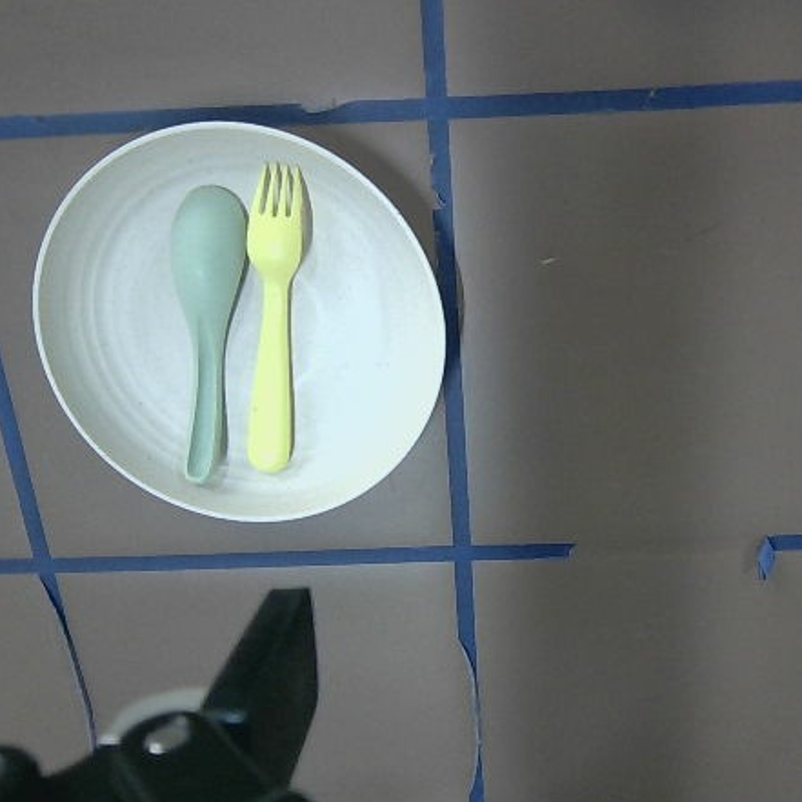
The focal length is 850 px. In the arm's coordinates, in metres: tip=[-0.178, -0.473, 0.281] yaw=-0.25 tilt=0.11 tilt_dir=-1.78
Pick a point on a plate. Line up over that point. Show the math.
Plate: at (366, 339)
Where the gripper would land: (537, 298)
Error right in the image: about -0.088 m
Error up in the image: about -0.019 m
Image right, in the arm's axes = (cos(yaw), sin(yaw)) = (cos(-0.25), sin(-0.25)) = (0.969, -0.247)
Image up, in the arm's axes = (-sin(yaw), cos(yaw)) = (0.247, 0.969)
Move = error right * image right + error up * image up = -0.088 * (0.969, -0.247) + (-0.019) * (0.247, 0.969) = (-0.090, 0.003) m
New position = tip + move = (-0.178, -0.473) + (-0.090, 0.003) = (-0.268, -0.470) m
Distance to move = sqrt((-0.090)^2 + 0.003^2) = 0.090 m
Lined up to begin with (within 0.02 m)? 0.090 >= 0.02, so no
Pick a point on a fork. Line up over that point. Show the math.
Fork: at (275, 330)
Where the gripper would land: (537, 298)
Error right in the image: about -0.131 m
Error up in the image: about -0.011 m
Image right, in the arm's axes = (cos(yaw), sin(yaw)) = (cos(-0.25), sin(-0.25)) = (0.969, -0.247)
Image up, in the arm's axes = (-sin(yaw), cos(yaw)) = (0.247, 0.969)
Move = error right * image right + error up * image up = -0.131 * (0.969, -0.247) + (-0.011) * (0.247, 0.969) = (-0.130, 0.022) m
New position = tip + move = (-0.178, -0.473) + (-0.130, 0.022) = (-0.308, -0.451) m
Distance to move = sqrt((-0.130)^2 + 0.022^2) = 0.132 m
Lined up to begin with (within 0.02 m)? 0.132 >= 0.02, so no
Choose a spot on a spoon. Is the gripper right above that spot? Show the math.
Spoon: at (204, 313)
Where the gripper would land: (537, 298)
Error right in the image: about -0.165 m
Error up in the image: about -0.002 m
Image right, in the arm's axes = (cos(yaw), sin(yaw)) = (cos(-0.25), sin(-0.25)) = (0.969, -0.247)
Image up, in the arm's axes = (-sin(yaw), cos(yaw)) = (0.247, 0.969)
Move = error right * image right + error up * image up = -0.165 * (0.969, -0.247) + (-0.002) * (0.247, 0.969) = (-0.160, 0.039) m
New position = tip + move = (-0.178, -0.473) + (-0.160, 0.039) = (-0.338, -0.434) m
Distance to move = sqrt((-0.160)^2 + 0.039^2) = 0.165 m
Lined up (within 0.02 m)? 0.165 >= 0.02, so no
